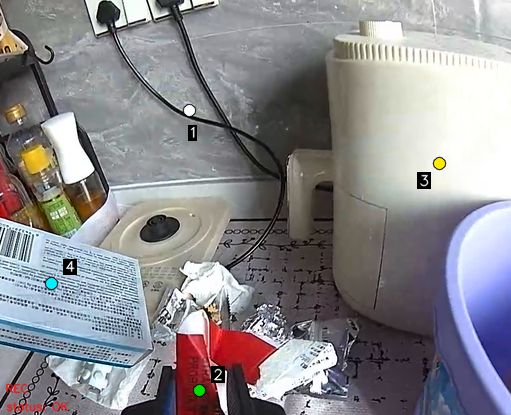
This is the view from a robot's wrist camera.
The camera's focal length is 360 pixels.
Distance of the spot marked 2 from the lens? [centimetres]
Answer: approx. 11.9 cm
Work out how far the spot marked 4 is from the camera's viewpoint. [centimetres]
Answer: approx. 14.8 cm
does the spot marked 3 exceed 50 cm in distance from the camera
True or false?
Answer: false
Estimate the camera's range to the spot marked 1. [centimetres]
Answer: approx. 48.3 cm
